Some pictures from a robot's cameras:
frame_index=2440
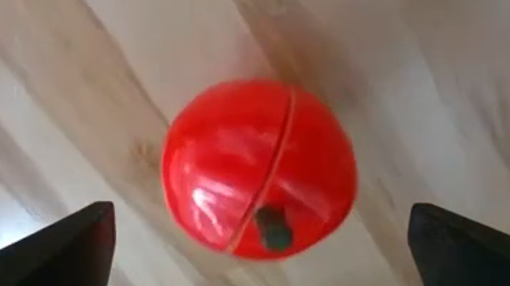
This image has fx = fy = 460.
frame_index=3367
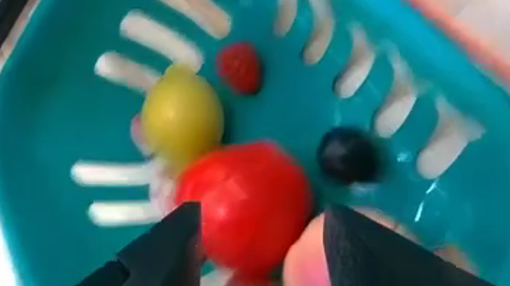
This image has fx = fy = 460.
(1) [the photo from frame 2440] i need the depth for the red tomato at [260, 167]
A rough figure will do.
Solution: Roughly 133 mm from the viewpoint.
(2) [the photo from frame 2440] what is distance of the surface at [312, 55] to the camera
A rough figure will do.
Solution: Maybe 177 mm.
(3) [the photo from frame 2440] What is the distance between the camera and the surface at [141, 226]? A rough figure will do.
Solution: I'd estimate 219 mm.
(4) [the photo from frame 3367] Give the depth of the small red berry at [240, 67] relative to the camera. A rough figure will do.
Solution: It's about 238 mm away.
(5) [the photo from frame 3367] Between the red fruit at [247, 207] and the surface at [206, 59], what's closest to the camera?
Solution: The red fruit at [247, 207].
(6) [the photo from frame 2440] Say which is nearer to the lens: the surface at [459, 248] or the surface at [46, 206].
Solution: It looks like the surface at [459, 248] is nearer.
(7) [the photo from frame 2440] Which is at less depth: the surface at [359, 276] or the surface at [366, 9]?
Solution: The surface at [366, 9], it seems.
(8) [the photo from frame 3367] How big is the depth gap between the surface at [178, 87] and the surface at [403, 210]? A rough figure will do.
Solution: That's about 31 mm.
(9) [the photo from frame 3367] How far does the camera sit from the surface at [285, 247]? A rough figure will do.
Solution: Around 199 mm.
